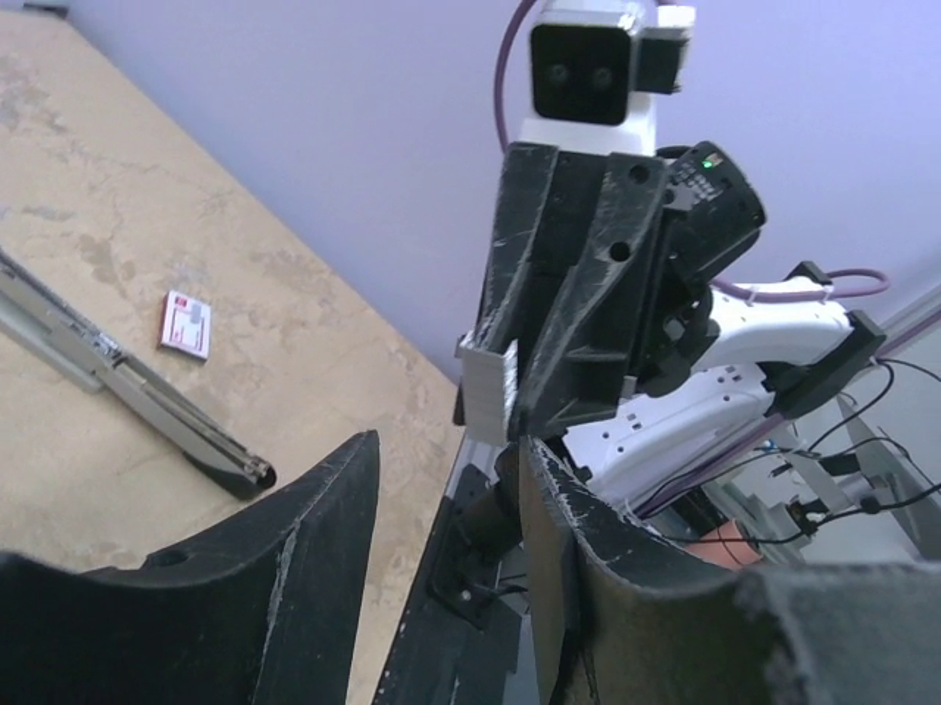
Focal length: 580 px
Prompt: How far should you strafe to line up with the small box @ <187, 316>?
Response: 24.9 cm left

Prompt: In the direction the gripper is pointing, how far off is the small box @ <187, 316>?
Response: 28.4 cm

